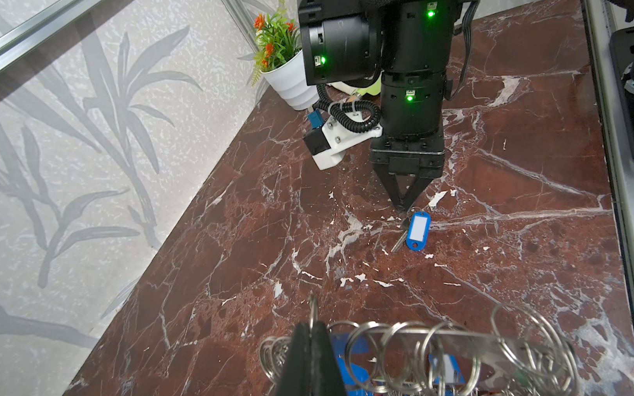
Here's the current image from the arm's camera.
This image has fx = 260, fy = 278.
### Can you tell how far point (187, 48) is from the camera?
(A) 655 mm (B) 385 mm
(A) 655 mm

### Need the closer of point (311, 133) and point (201, 69) to the camera.
(A) point (311, 133) (B) point (201, 69)
(A) point (311, 133)

### Does point (620, 362) appear closer to the camera than point (592, 199) in this picture?
(A) Yes (B) No
(A) Yes

### What's the camera depth reading for point (535, 308)?
(A) 237 mm (B) 373 mm
(A) 237 mm

### How far does point (311, 133) sit from point (187, 48)?
(A) 565 mm (B) 381 mm
(A) 565 mm

